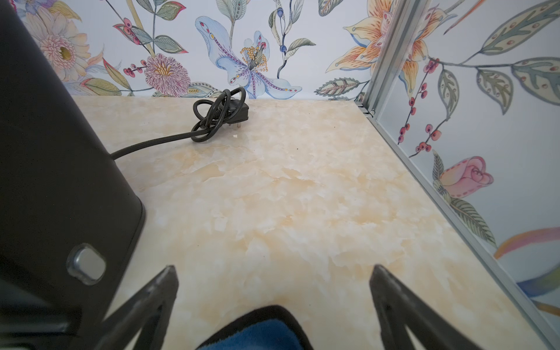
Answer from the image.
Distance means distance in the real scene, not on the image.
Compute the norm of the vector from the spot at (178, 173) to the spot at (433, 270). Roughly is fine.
30 cm
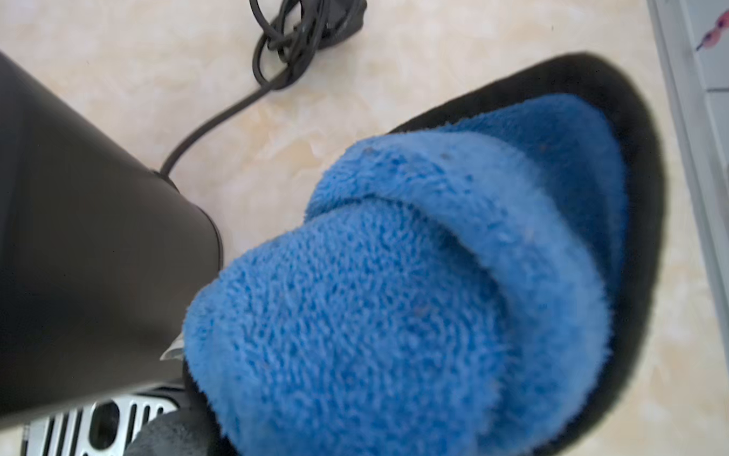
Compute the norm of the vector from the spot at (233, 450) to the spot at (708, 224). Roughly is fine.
40 cm
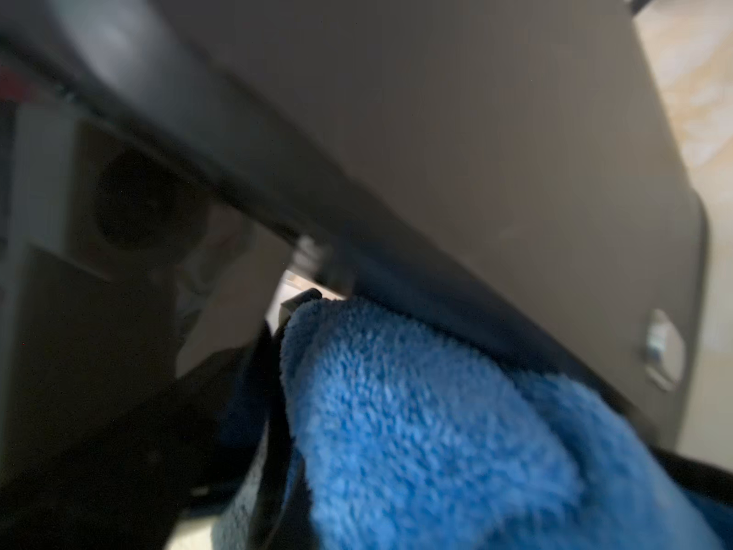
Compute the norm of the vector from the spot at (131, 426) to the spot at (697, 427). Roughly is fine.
17 cm
